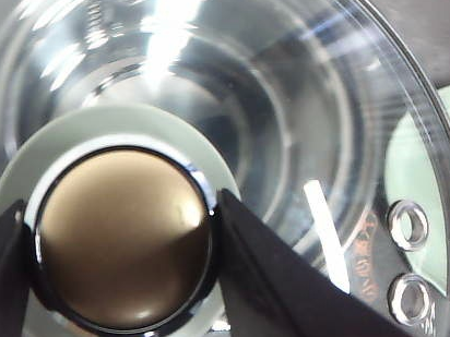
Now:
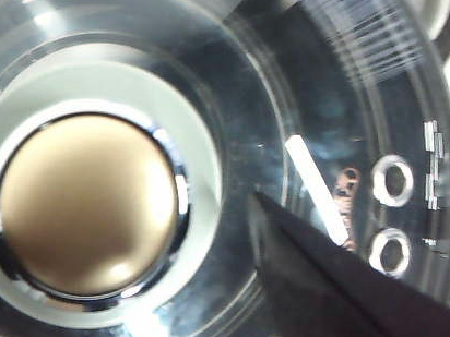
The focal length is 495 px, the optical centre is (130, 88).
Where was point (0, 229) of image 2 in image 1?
moved
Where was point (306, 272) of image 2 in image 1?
on the gripper
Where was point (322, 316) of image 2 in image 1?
on the gripper
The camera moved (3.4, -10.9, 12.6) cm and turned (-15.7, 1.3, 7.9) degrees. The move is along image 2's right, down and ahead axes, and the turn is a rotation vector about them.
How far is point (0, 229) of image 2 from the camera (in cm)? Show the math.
Match in image 1: it moved, so can't triangulate
Depth ≈ 10.7 cm
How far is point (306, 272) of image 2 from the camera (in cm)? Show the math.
Match in image 1: it moves with the camera, so can't triangulate
Depth ≈ 9.4 cm
